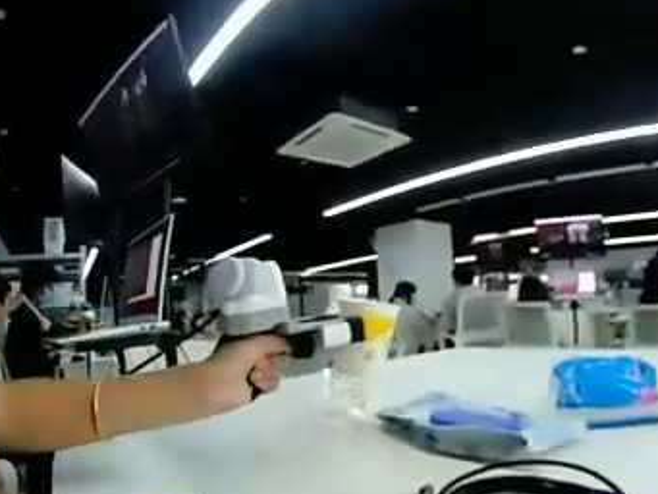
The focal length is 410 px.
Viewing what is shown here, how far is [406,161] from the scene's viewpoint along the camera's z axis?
16.520ft

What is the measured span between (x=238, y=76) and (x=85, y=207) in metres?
2.215

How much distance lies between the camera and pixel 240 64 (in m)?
3.141

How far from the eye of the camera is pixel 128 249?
1.124 metres

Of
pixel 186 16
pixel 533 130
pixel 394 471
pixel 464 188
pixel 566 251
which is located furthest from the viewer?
pixel 464 188

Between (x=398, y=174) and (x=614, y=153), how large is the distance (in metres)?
2.858

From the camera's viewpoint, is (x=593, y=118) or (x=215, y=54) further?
(x=593, y=118)

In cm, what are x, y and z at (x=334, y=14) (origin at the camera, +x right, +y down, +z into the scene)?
(-1.6, -171.4, 265.5)

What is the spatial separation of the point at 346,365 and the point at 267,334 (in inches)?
5.30

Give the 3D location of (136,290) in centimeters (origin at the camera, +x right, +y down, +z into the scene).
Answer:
(-51.7, 9.3, 100.8)

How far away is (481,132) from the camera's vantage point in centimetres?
431.7

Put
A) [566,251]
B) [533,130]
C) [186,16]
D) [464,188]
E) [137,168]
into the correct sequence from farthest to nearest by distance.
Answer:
[464,188] → [533,130] → [566,251] → [186,16] → [137,168]

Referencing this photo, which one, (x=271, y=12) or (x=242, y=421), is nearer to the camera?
(x=242, y=421)

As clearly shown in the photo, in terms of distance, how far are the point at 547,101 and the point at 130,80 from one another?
12.832ft

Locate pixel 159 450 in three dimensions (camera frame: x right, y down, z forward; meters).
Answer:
(-0.206, 0.223, 0.404)

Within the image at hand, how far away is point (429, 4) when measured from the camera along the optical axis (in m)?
2.519

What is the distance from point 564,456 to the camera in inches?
11.15

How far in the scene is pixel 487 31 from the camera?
9.009ft

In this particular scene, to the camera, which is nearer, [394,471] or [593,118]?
[394,471]

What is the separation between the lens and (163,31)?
32.51 inches

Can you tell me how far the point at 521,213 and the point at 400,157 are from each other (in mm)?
1913

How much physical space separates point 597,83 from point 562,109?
56.1cm

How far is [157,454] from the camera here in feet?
1.279
